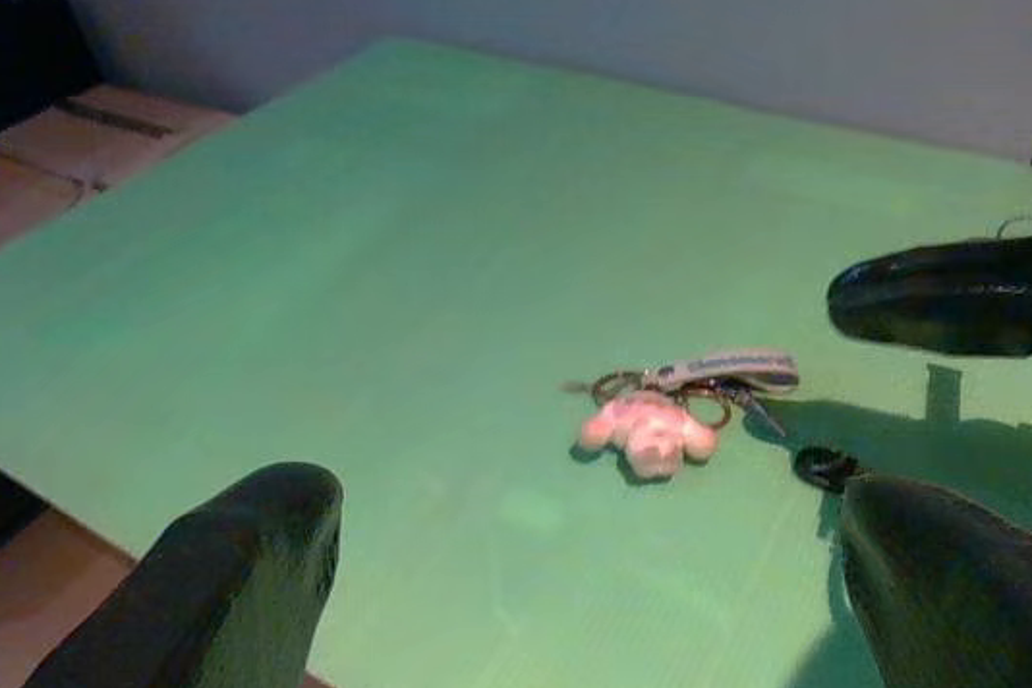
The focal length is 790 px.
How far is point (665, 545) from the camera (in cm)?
29.0
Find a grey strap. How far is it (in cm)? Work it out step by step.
Position in the image: (737, 368)
Edges: (650, 370), (797, 370)
Apparent size = 797 - 650 = 147 px
Real size ≈ 6.1 cm
Depth = focal length * real size / apparent size = 790 * 6.1 / 147 = 32.8 cm
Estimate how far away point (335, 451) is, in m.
0.326
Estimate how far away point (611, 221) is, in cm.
43.3
